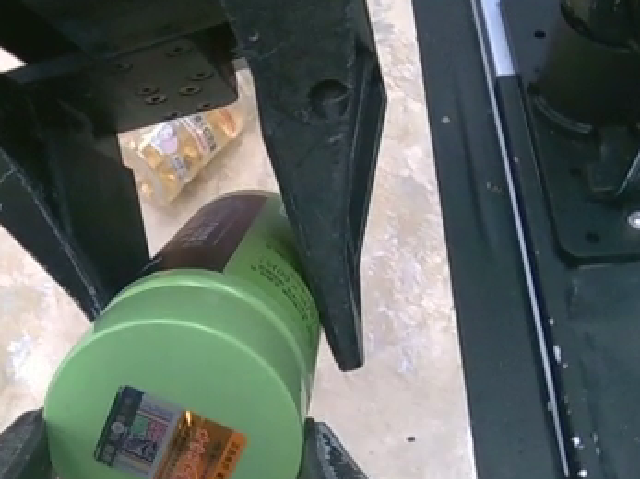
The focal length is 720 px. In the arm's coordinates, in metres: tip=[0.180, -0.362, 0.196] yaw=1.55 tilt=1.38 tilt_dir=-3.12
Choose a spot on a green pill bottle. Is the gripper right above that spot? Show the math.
Green pill bottle: at (176, 406)
Where the gripper would land: (178, 439)
Gap right in the image ≈ 0.005 m
Gap up in the image ≈ -0.002 m
Image right, in the arm's axes = (cos(yaw), sin(yaw)) = (cos(1.55), sin(1.55)) = (0.021, 1.000)
Image up, in the arm's axes = (-sin(yaw), cos(yaw)) = (-1.000, 0.021)
Move = gap right × image right + gap up × image up = 0.005 × (0.021, 1.000) + (-0.002) × (-1.000, 0.021) = (0.002, 0.005) m
Goal = tip + move = (0.180, -0.362) + (0.002, 0.005) = (0.182, -0.357) m
Distance to move = √(0.002² + 0.005²) = 0.005 m
Lined up (within 0.02 m)? 0.005 < 0.02, so yes
